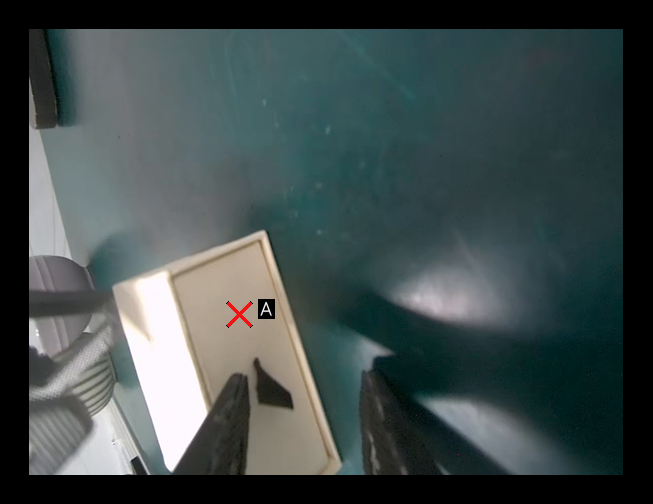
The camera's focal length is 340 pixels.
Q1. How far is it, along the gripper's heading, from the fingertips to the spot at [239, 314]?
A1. 0.7 inches

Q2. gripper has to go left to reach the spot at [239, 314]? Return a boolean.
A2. true

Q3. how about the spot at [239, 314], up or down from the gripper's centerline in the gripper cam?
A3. up

